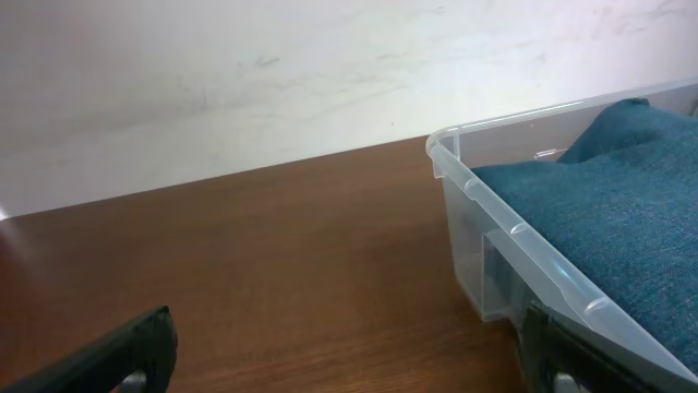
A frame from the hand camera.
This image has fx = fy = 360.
**Question:** The blue cloth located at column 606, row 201 within 300 millimetres of the fingers' ends? Reply YES or NO.
**Answer:** YES

**Question:** left or right for the container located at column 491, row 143
**Answer:** right

**Question:** Advance the TCP 500 millimetres along its approach direction: would it remain short of the container? Reply YES or NO.
**Answer:** NO

